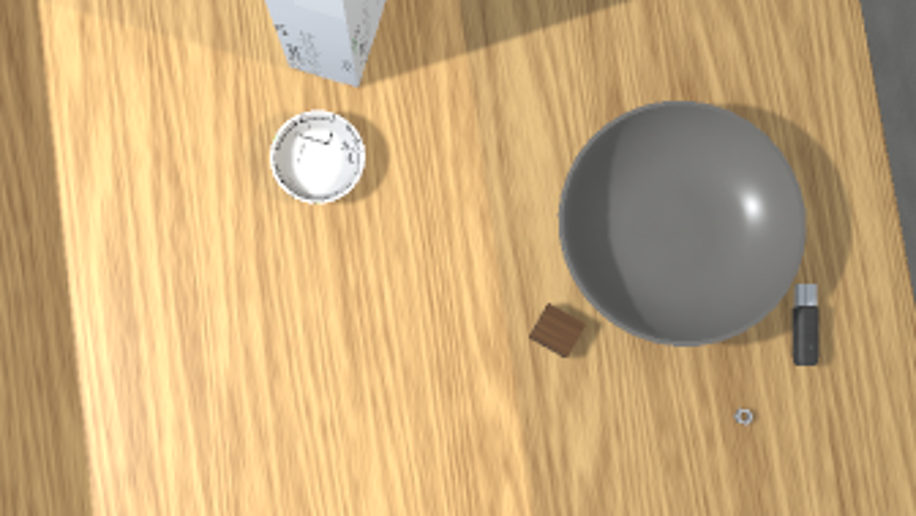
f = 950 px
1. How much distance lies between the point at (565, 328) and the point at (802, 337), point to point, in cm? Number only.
15.5
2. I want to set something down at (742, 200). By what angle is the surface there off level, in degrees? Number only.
32
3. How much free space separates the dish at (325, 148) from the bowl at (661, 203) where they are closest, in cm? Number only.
13.0
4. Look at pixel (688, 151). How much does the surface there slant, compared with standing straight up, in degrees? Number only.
56
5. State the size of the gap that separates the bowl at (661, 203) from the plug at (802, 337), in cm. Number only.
2.4
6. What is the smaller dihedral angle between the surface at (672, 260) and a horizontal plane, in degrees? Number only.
0
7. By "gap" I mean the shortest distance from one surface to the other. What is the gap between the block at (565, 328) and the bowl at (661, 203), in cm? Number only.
1.6
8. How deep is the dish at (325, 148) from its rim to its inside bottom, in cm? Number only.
1.4
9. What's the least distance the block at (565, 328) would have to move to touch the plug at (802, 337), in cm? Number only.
13.9
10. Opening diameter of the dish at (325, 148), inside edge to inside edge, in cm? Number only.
5.8
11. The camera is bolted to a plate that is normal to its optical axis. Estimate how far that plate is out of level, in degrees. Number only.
9
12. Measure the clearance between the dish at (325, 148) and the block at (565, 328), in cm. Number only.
14.8
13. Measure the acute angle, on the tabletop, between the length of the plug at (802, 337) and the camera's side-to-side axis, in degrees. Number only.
88
